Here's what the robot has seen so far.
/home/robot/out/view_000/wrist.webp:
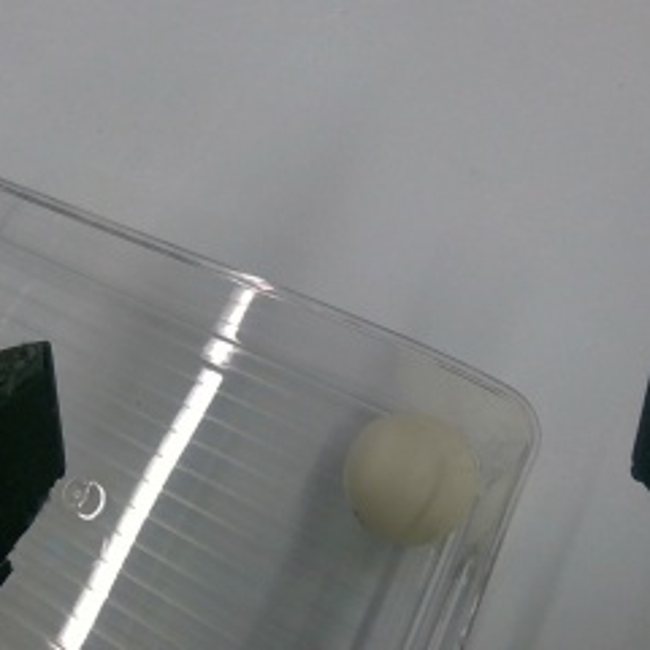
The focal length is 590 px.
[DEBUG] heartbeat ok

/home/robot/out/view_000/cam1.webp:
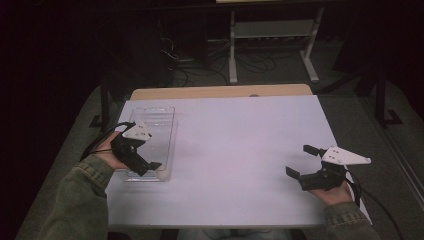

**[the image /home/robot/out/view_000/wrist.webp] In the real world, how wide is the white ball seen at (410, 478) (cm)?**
about 4 centimetres

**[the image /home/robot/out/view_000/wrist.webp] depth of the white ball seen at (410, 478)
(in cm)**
about 19 centimetres

